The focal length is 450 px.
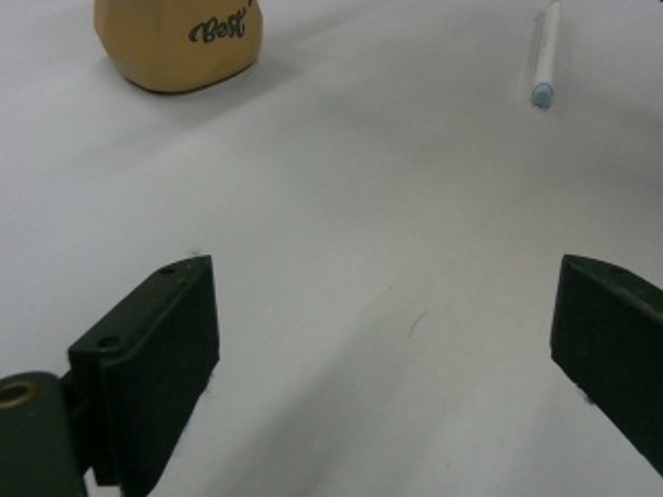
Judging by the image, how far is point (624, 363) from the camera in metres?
0.077

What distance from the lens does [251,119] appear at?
0.766 ft

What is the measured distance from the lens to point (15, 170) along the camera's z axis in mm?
193

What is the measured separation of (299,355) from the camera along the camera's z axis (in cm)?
15.6

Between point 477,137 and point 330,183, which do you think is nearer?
point 330,183

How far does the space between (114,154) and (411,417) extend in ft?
0.555

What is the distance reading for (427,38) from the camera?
313 mm

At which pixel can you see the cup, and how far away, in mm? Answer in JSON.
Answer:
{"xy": [179, 40], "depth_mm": 213}

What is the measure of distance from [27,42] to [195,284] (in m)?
0.249

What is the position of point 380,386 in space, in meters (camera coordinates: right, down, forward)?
(0.017, 0.047, 0.152)

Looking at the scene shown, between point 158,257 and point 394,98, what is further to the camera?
point 394,98

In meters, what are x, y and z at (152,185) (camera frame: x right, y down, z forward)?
(-0.077, -0.027, 0.197)

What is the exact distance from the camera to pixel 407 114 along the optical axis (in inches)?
9.95

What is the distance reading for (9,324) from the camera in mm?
151

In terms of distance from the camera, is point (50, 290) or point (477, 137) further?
point (477, 137)

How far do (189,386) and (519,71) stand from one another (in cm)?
30.3

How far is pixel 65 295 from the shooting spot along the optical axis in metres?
0.160

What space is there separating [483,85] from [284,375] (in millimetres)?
226
